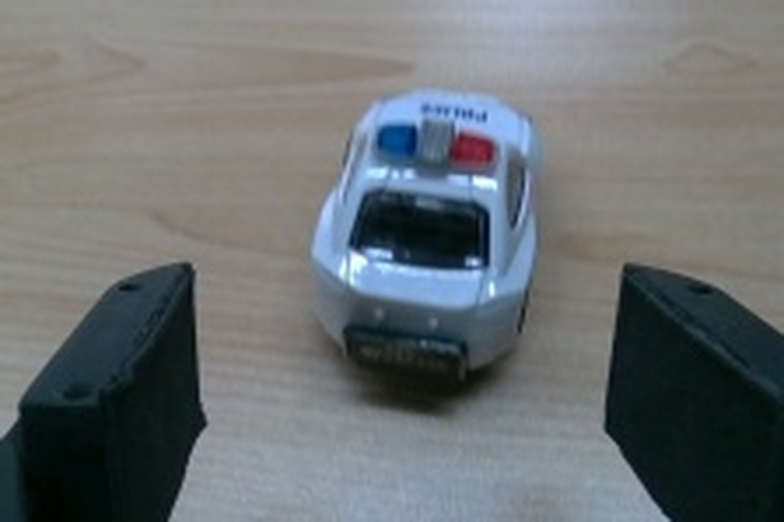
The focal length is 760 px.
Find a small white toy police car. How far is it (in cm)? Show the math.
Position in the image: (425, 232)
Edges: (319, 216), (534, 245)
Apparent size = √((534 - 319)² + (245 - 216)²) = 217 px
True size ≈ 3.9 cm
Distance from the camera = focal length · true size / apparent size = 760 · 3.9 / 217 = 13.7 cm
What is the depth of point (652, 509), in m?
0.133
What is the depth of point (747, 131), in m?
0.176
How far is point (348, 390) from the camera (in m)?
0.149
